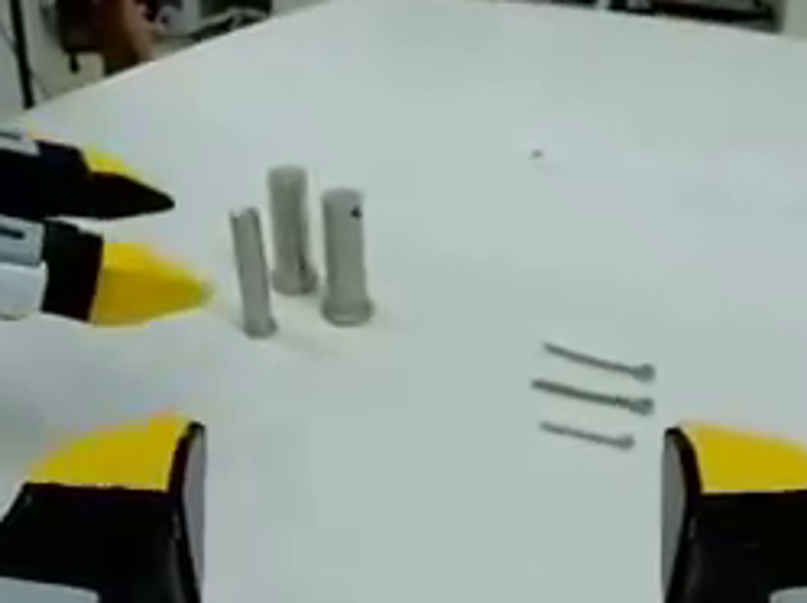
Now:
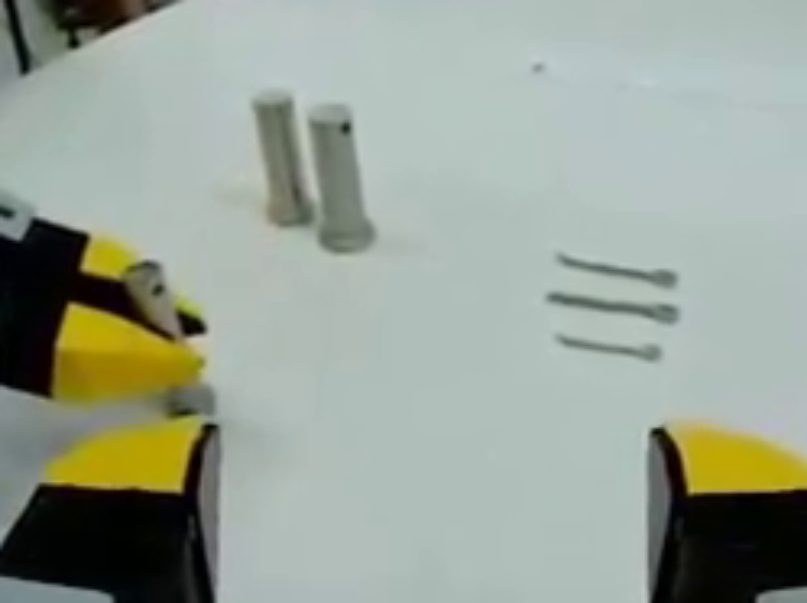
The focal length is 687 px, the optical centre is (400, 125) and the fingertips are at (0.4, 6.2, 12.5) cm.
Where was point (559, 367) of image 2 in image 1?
[541, 453]
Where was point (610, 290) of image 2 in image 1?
[593, 381]
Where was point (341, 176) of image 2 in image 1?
[347, 256]
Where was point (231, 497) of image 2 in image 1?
[216, 511]
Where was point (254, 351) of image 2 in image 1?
[250, 412]
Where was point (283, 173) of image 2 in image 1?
[291, 245]
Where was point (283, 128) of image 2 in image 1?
[295, 203]
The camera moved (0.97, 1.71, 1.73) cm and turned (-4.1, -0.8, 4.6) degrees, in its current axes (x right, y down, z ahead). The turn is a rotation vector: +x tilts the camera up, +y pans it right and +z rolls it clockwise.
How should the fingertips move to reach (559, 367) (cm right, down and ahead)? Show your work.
Match in image 1: (541, 453)
Lens distortion: too large to triangulate
Estimated depth ≈ 23.0 cm
Right of the camera ≈ 5.7 cm
Down from the camera ≈ 8.6 cm
Offset = (right, down, depth) - fingertips = (5.7, 8.6, 23.0) - (0.4, 6.2, 12.5) = (5.3, 2.4, 10.5) cm
Between the fingers? no
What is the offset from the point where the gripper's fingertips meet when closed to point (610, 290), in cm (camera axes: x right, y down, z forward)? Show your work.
Match in image 1: (593, 381)
Lens distortion: too large to triangulate
Estimated depth ≈ 26.6 cm
Right of the camera ≈ 8.6 cm
Down from the camera ≈ 6.7 cm
Offset = (right, down, depth) - fingertips = (8.6, 6.7, 26.6) - (0.4, 6.2, 12.5) = (8.2, 0.5, 14.1) cm
Between the fingers? no
